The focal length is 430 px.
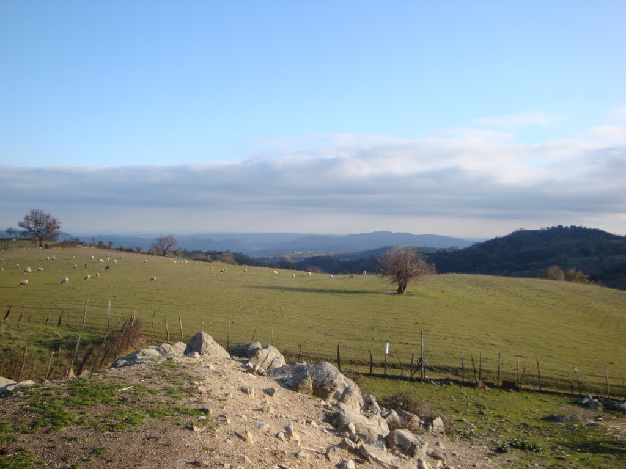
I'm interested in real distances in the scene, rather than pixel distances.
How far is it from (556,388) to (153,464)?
97.1 ft

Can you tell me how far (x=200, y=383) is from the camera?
13422 millimetres

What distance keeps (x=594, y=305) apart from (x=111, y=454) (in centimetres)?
7449

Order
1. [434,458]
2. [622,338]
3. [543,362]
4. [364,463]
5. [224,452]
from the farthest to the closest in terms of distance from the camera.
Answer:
[622,338], [543,362], [434,458], [364,463], [224,452]

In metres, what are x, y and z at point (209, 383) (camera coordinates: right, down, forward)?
(-3.29, 4.74, 13.50)

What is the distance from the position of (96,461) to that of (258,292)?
53.5 meters

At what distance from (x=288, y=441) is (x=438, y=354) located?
86.8 ft

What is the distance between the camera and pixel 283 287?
68.8 metres

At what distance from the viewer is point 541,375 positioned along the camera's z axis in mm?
30938

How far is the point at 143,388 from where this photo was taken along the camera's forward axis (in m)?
12.5

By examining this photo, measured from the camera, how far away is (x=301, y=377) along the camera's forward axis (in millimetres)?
15844

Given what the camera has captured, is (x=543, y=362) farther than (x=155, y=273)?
No

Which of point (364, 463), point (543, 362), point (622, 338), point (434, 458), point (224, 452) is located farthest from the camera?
point (622, 338)

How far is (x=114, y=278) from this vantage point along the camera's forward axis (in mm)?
65625

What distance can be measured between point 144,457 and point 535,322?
177 feet

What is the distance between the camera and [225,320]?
41125 millimetres

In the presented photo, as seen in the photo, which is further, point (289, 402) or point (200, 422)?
point (289, 402)

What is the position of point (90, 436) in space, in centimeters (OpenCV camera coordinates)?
(-484, 441, 927)

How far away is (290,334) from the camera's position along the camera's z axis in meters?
37.7

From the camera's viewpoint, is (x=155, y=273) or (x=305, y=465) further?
(x=155, y=273)

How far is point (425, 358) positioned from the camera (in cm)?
3152

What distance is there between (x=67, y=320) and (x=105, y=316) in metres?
3.48

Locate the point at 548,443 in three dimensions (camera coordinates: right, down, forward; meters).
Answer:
(9.78, 8.66, 17.66)
